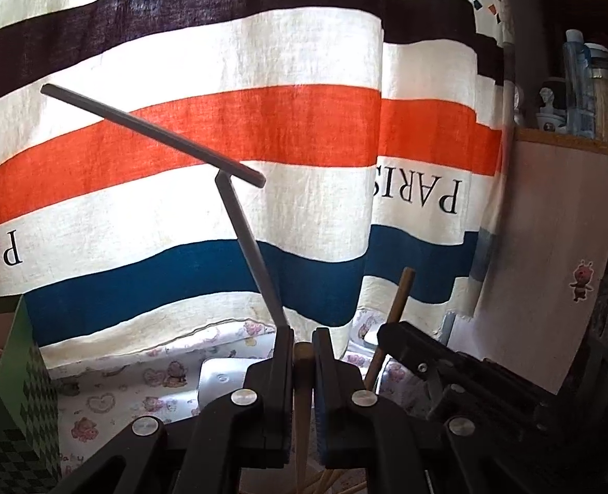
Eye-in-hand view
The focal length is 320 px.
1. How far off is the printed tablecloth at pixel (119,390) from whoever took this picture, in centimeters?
around 29.2 cm
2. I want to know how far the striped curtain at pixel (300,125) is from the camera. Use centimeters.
around 23.0 cm
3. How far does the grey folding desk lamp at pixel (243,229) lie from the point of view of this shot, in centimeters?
around 26.1 cm
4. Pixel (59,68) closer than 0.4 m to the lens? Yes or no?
yes
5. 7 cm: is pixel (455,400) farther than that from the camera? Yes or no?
yes
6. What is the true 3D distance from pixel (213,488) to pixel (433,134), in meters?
around 0.310 m
